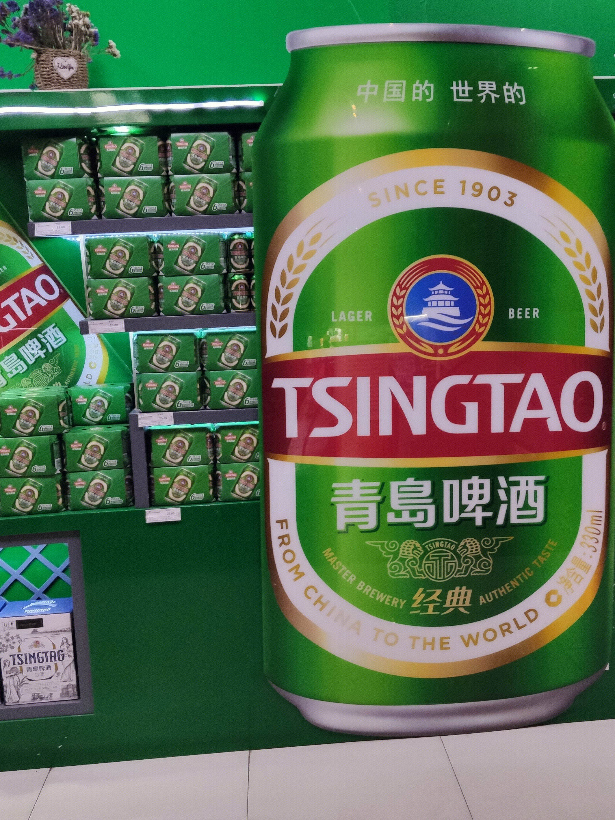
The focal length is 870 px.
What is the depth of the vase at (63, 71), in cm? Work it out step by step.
Edges: (33, 68), (87, 68)
Actual size ≈ 15.8 cm
Apparent size = 87 − 33 = 54 px
Distance = focal length × actual size ÷ apparent size = 870 × 15.8 ÷ 54 = 254.6 cm
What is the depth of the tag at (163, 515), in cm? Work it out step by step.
Edges: (145, 516), (180, 514)
Actual size ≈ 10.7 cm
Apparent size = √((180 − 145)² + (516 − 514)²) = 35 px
Distance = focal length × actual size ÷ apparent size = 870 × 10.7 ÷ 35 = 266.0 cm
